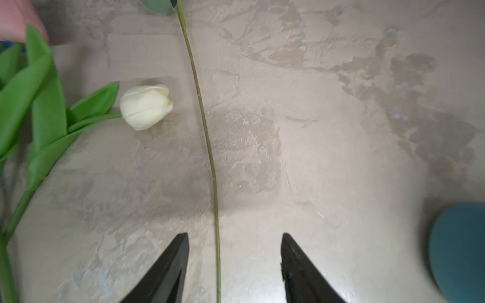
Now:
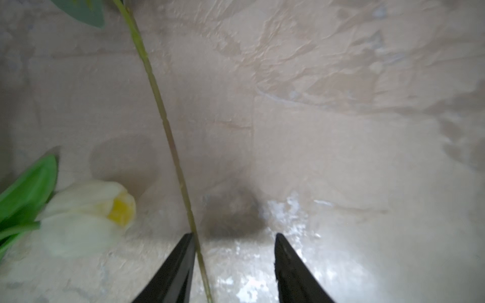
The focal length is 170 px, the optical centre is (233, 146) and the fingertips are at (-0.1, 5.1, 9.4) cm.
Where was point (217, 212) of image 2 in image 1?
[218, 120]
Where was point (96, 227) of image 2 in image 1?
[157, 97]
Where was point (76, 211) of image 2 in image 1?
[145, 89]
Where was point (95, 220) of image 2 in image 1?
[156, 94]
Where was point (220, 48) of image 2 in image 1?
[221, 35]
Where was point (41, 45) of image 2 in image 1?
[117, 27]
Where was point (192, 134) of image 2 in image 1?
[204, 76]
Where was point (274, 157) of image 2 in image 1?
[252, 90]
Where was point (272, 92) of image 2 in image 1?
[249, 57]
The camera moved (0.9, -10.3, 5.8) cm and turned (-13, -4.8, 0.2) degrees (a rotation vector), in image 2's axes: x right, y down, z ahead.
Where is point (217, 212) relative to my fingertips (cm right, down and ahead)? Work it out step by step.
Match in image 1: (218, 120)
Lens distortion: small
Without the rotation = (218, 120) rotated by (13, 4.8, -0.2) degrees = (232, 79)
Disparity in y = 79 - 212 = -133 px
Pixels from centre = 79 - 146 = -67 px
Depth = (focal length * move down - pixels from centre * move ahead) / disparity = (170 * (-10.3) - (-67) * 5.8) / (-133) = (-1751 - (-388.6)) / (-133) = -1362.4 / (-133) = 10.2 cm
Right of the camera ≈ -0.9 cm
Down from the camera ≈ 3.7 cm
From the fingertips = (right, down, depth) - fingertips = (-0.9, 3.7, 10.2) - (-0.1, 5.1, 9.4) = (-0.8, -1.4, 0.8) cm
Is that point where the fingertips would close? maybe
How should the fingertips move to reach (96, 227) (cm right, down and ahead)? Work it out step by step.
Match in image 1: (157, 97)
Lens distortion: small
Without the rotation = (157, 97) rotated by (13, 4.8, -0.2) degrees = (167, 54)
Disparity in y = 54 - 227 = -173 px
Pixels from centre = 54 - 146 = -92 px
Depth = (focal length * move down - pixels from centre * move ahead) / disparity = (170 * (-10.3) - (-92) * 5.8) / (-173) = (-1751 - (-533.6)) / (-173) = -1217.4 / (-173) = 7.0 cm
Right of the camera ≈ -5.7 cm
Down from the camera ≈ 3.1 cm
From the fingertips = (right, down, depth) - fingertips = (-5.7, 3.1, 7.0) - (-0.1, 5.1, 9.4) = (-5.6, -2.0, -2.4) cm
Is that point where the fingertips would close? no
